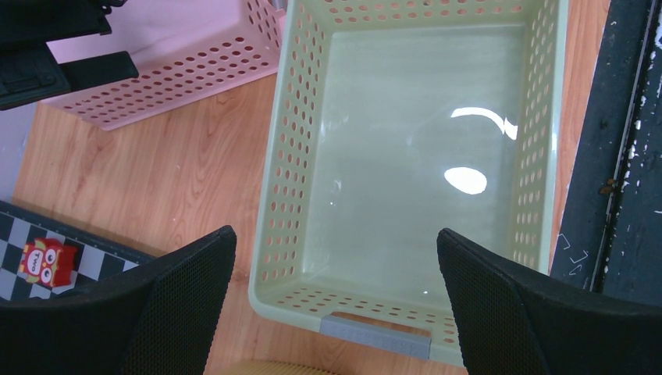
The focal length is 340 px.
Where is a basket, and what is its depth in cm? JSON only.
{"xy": [414, 134], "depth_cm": 32.5}
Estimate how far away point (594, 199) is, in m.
0.286
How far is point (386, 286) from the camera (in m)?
0.319
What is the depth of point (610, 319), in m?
0.055
